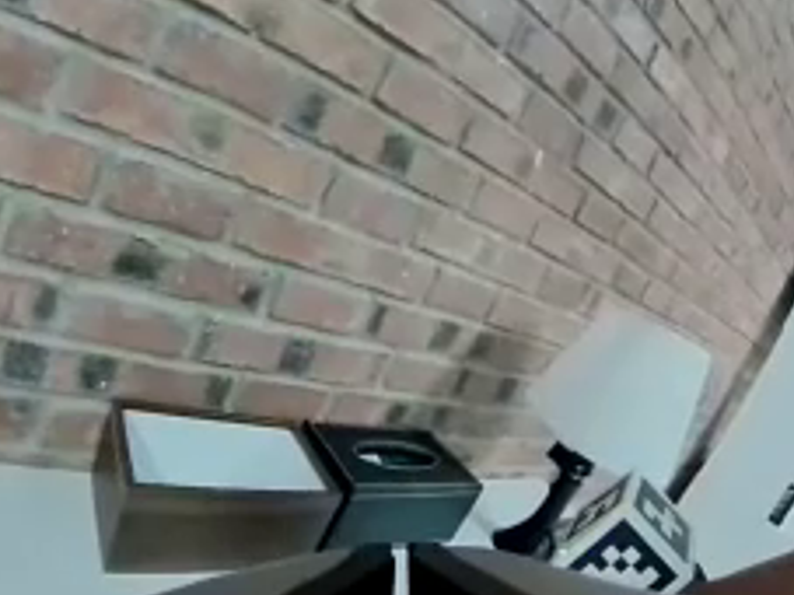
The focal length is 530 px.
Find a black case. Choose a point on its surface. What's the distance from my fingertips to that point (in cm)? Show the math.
Where the fingertips would meet: at (427, 519), depth ≈ 11.0 cm
Black case: at (417, 502), depth ≈ 55.8 cm
Forward = object depth − fingertip depth = 55.8 − 11.0 = 44.8 cm
Right of the fingertips ≈ 2.2 cm
Down from the fingertips ≈ 19.7 cm
Total distance = √(forward² + right² + down²) = √(44.8² + 2.2² + 19.7²) = 49.0 cm
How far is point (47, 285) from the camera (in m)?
0.396
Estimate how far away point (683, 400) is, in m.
0.590
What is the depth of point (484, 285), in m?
0.676
